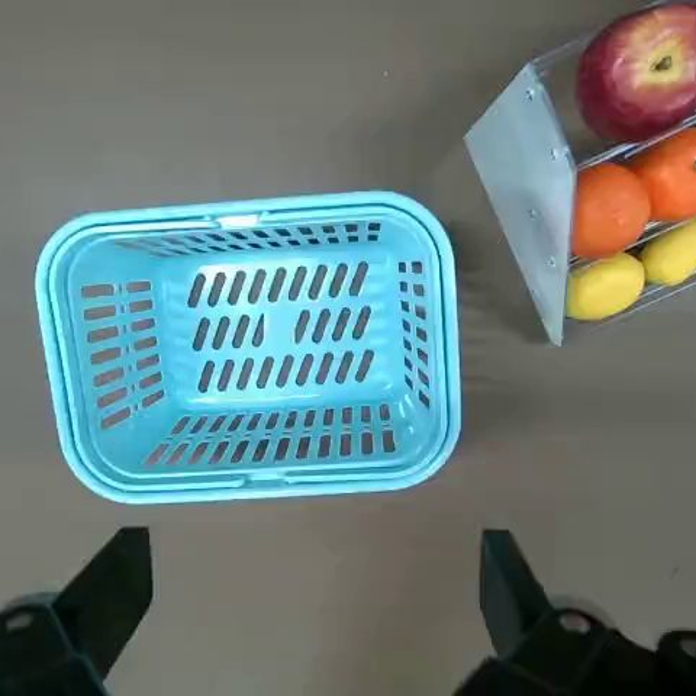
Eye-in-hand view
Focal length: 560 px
how far is the hand from the apple at pixel (x=647, y=71) at the finger tips
I need it in cm.
33.0 centimetres
